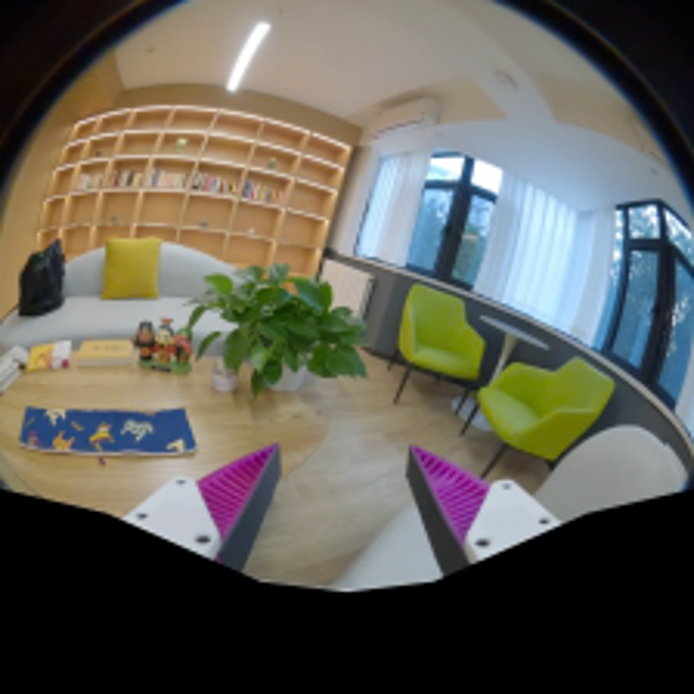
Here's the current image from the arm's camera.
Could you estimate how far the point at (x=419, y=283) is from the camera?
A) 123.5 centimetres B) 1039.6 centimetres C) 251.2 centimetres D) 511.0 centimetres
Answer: C)
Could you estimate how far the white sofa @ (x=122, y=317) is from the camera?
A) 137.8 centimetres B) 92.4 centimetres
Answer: B)
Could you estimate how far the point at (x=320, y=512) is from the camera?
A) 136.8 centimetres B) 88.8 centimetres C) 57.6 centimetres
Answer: B)
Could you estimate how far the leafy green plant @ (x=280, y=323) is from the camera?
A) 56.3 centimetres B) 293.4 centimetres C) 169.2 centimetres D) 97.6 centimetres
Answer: A)
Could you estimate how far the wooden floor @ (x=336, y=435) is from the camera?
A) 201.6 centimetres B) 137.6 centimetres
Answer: B)
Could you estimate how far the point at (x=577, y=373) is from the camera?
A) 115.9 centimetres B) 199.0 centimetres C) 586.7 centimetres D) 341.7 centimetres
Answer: A)
